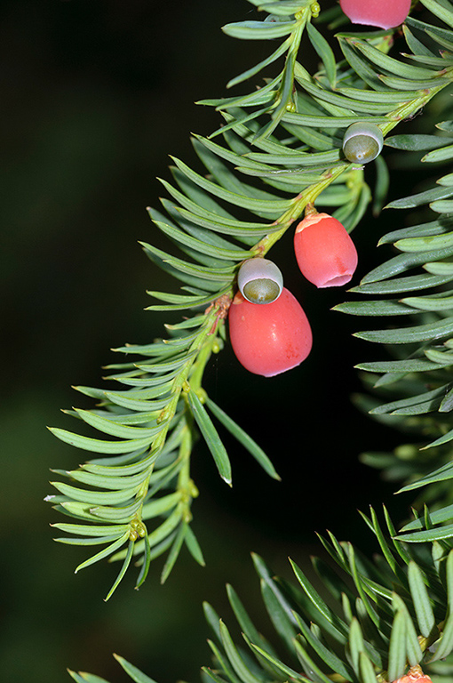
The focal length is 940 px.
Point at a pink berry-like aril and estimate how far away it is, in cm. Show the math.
Location: (269, 333)
Edge pixels: (228, 317), (310, 349)
Size in pixels = √((310 − 228)² + (349 − 317)²) = 88 px
True size ≈ 1.1 cm
Distance = focal length × true size / size in pixels = 940 × 1.1 / 88 = 11.8 cm
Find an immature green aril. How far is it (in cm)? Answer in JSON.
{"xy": [259, 280], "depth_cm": 11.7}
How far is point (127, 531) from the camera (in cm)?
11.9
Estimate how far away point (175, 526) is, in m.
0.144
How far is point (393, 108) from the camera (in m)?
0.119
